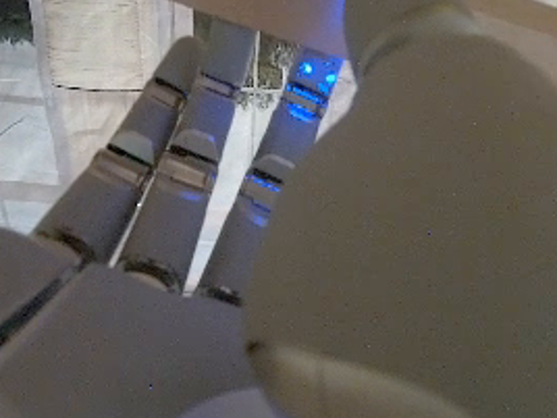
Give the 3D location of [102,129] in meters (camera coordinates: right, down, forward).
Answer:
(-0.230, -0.096, 0.590)

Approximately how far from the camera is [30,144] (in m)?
0.60

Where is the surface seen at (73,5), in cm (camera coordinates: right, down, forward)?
(-23.7, -21.7, 51.5)

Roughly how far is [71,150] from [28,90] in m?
0.09

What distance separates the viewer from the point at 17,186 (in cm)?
63.6

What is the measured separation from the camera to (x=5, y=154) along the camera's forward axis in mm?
612

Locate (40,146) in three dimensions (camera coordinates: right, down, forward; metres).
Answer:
(-0.320, -0.078, 0.605)

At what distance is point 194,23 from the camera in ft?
1.71

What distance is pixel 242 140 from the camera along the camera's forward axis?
1.926 feet

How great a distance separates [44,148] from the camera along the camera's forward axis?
60.6 cm

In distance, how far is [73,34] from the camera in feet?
1.74

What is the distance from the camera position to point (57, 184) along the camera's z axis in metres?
0.63

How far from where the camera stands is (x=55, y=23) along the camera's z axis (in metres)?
0.53
